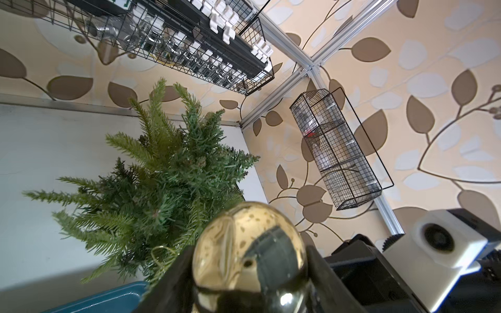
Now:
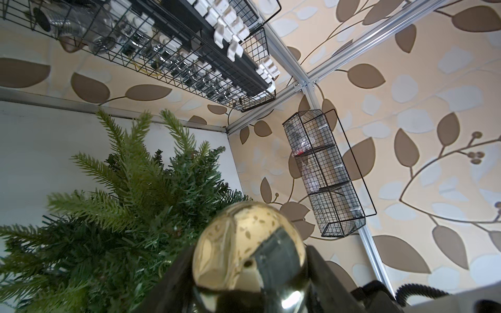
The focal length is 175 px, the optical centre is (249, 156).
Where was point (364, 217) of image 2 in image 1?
[381, 190]
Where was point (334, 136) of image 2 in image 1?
[343, 114]
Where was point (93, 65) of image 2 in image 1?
[123, 73]
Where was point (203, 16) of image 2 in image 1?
[199, 9]
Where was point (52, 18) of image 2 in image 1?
[97, 26]
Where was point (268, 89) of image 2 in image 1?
[266, 69]
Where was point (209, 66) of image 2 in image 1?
[210, 53]
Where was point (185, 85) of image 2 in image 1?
[193, 73]
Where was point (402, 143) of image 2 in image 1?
[415, 110]
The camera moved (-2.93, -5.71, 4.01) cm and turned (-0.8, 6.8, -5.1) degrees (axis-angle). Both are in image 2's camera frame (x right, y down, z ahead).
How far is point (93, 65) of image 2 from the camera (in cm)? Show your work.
Same point in image 1: (123, 73)
Lens distortion: small, but non-square pixels can throw off triangulation
Depth by eye ≈ 36.5 cm
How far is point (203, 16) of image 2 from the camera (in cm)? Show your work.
Same point in image 1: (199, 9)
Lens distortion: small, but non-square pixels can throw off triangulation
Depth by eye ≈ 18.7 cm
